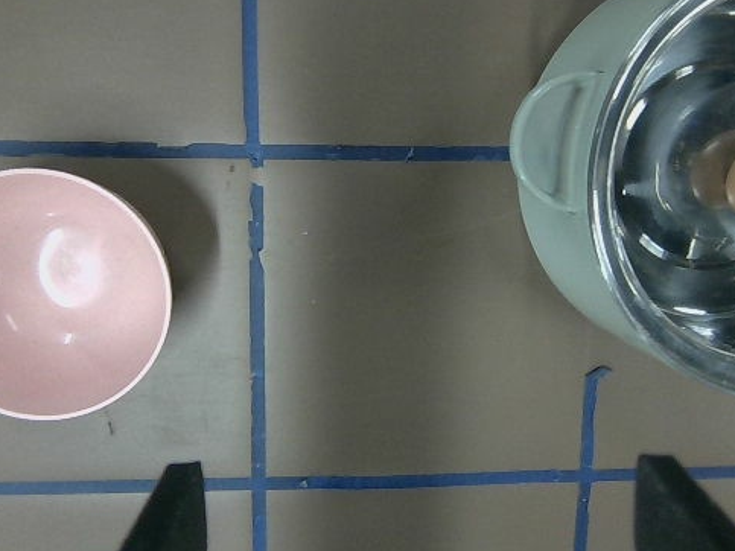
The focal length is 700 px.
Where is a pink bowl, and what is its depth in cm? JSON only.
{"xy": [37, 280], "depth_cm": 47.2}
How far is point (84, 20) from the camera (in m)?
0.471
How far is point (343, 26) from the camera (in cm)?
47.3
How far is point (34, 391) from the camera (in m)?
0.445
